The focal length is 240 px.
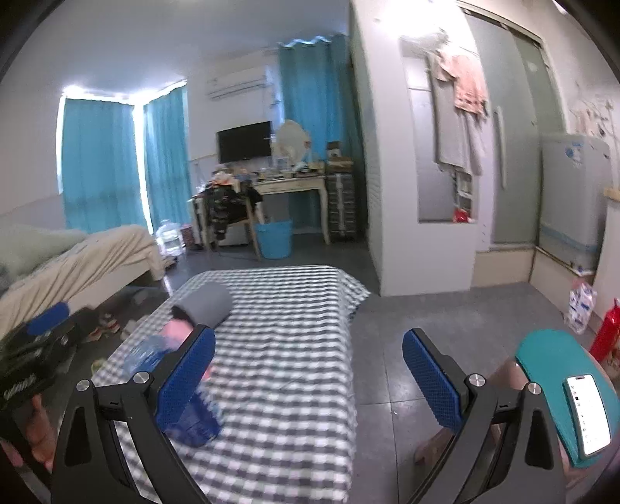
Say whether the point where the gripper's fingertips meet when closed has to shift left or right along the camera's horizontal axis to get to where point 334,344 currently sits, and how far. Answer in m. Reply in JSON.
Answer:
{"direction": "right", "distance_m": 0.033}

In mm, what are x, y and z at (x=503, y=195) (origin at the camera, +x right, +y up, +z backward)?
(1220, 407, -1096)

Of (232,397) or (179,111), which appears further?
(179,111)

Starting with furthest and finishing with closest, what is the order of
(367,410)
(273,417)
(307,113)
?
(307,113) > (367,410) > (273,417)

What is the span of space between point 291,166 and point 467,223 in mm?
2012

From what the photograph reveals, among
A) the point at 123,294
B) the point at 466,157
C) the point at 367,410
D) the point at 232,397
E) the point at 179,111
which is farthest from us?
the point at 179,111

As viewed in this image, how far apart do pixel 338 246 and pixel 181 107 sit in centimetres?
304.7

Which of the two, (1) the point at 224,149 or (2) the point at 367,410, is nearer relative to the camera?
(2) the point at 367,410

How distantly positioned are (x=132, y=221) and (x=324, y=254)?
2.949 metres

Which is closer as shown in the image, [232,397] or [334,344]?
[232,397]

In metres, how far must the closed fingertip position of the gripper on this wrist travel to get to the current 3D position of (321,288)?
0.359

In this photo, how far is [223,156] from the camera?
2679mm

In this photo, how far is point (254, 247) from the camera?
2590 mm

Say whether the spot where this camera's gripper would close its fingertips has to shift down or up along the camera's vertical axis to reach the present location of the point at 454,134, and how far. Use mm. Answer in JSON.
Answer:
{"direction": "up", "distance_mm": 687}

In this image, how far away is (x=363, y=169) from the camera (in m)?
2.394

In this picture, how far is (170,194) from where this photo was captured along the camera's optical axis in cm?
312.6

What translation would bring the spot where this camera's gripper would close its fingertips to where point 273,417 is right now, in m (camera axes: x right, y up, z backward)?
(-0.040, -0.132, -0.086)

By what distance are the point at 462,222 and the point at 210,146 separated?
2985 millimetres

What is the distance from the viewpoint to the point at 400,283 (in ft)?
4.461

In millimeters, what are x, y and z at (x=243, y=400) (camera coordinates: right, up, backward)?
(-78, -163, -237)

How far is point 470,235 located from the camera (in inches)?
46.64

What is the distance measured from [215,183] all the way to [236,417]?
1.859 m

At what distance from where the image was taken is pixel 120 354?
303 mm

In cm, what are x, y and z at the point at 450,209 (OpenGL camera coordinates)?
(79.9, 29.1, -117.6)

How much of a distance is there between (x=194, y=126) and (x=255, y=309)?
329.6 cm

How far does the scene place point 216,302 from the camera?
377 mm

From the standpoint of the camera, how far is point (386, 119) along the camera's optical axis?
103.5cm
